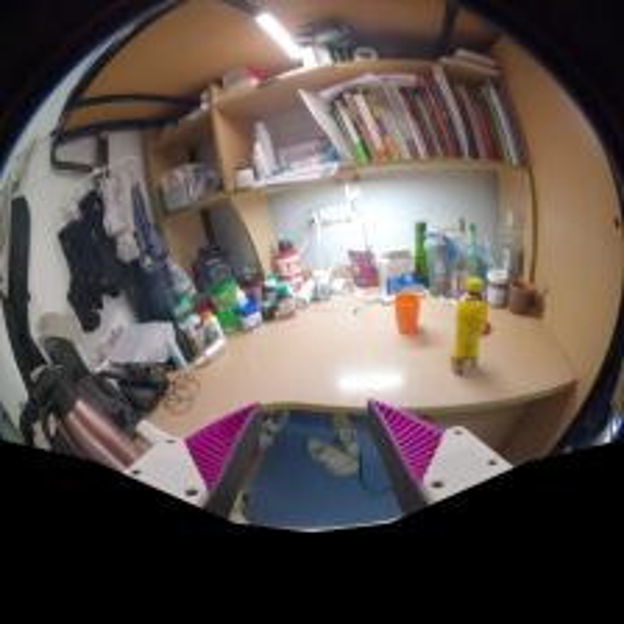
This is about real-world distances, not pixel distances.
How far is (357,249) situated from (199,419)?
91.5cm

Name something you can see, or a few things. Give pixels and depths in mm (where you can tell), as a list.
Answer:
- yellow bottle (472, 327): 394 mm
- orange cup (408, 313): 608 mm
- lit lamp strip (279, 34)
- wooden desk (335, 363): 597 mm

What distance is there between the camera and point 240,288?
35.22 inches

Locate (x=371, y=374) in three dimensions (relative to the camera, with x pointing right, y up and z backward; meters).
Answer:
(0.133, -0.146, -0.533)

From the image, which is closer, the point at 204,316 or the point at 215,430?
the point at 215,430

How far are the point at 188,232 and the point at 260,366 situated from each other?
28.01 inches

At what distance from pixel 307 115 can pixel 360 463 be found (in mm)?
1643

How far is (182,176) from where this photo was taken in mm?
662

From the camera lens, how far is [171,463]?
6.8 centimetres

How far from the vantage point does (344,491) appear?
928mm

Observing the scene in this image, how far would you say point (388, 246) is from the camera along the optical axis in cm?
101.7

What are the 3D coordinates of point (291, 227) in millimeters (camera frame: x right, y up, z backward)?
(-105, 392, -1094)

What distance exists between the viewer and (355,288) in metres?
0.967

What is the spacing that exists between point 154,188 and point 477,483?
1.093m

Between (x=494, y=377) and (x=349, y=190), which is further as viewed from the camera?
(x=349, y=190)

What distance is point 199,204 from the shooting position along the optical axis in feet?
2.416

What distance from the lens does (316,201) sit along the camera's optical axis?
39.58 inches

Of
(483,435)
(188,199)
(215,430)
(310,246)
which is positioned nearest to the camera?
(215,430)
